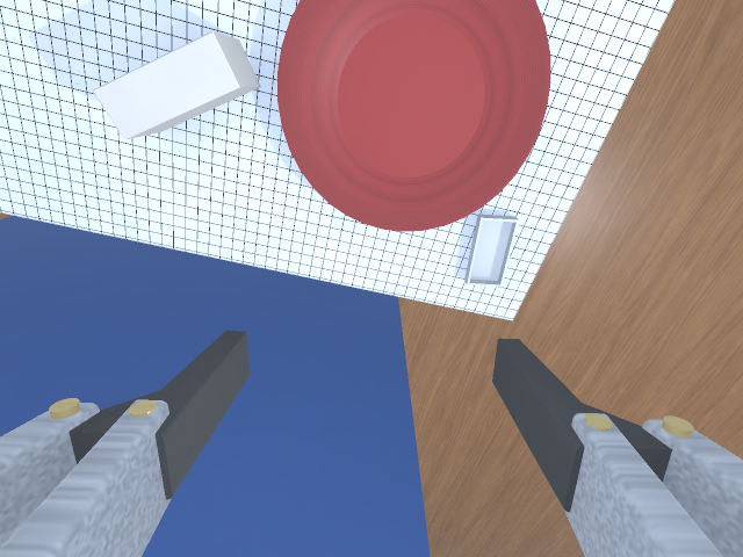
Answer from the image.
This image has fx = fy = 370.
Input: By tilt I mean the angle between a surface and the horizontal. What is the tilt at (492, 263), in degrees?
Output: Approx. 0 degrees
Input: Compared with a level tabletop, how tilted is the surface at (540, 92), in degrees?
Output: Approx. 18 degrees
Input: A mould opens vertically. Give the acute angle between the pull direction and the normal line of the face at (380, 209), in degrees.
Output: Approx. 19 degrees
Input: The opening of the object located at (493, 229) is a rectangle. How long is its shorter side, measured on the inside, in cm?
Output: Approx. 3.0 cm
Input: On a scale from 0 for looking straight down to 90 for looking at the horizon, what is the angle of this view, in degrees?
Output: Approx. 28 degrees
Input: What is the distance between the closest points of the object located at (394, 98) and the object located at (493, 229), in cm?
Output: Approx. 1.4 cm
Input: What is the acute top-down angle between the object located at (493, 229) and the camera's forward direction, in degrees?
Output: Approx. 3 degrees
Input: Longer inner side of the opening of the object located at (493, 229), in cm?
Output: Approx. 6.2 cm
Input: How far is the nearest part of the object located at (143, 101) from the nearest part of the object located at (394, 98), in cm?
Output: Approx. 1.6 cm
